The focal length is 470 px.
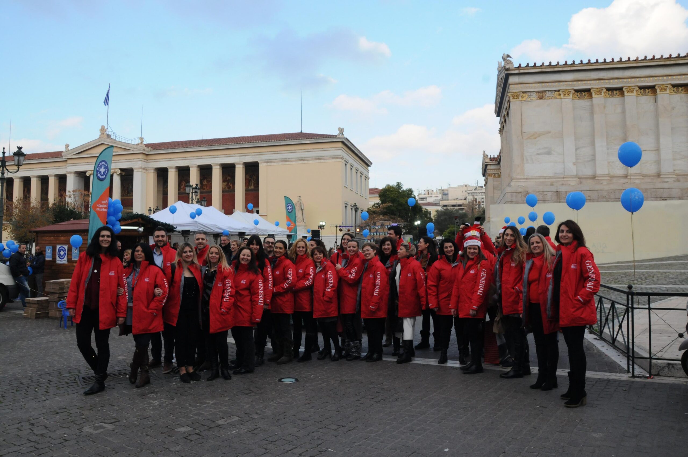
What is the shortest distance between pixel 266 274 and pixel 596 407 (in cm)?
451

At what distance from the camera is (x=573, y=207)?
14.7m

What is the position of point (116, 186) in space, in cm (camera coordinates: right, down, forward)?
(-2937, -539, 6019)

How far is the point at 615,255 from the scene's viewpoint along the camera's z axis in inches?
1005

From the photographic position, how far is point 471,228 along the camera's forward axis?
23.3ft

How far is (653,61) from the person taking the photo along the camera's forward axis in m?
27.8

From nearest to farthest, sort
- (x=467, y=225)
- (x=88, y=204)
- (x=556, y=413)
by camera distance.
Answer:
(x=556, y=413)
(x=467, y=225)
(x=88, y=204)

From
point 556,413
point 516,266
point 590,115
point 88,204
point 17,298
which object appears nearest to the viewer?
point 556,413

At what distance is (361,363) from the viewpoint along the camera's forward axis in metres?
7.20

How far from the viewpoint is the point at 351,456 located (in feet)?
12.7

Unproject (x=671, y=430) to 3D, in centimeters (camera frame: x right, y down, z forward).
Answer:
(300, 185, 429)

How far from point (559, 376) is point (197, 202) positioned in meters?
28.8

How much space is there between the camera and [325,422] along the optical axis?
4.64m

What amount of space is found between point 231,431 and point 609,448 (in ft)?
11.0

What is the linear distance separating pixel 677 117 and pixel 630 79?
3.58 meters

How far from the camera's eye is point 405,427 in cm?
449

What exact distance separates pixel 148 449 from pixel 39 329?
8.08 m

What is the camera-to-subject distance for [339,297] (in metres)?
7.64

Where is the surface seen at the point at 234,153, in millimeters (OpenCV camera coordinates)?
(-13325, -9052, 56656)

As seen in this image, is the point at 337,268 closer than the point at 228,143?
Yes

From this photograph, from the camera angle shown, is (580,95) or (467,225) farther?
(580,95)

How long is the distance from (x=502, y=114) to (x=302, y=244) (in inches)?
1239
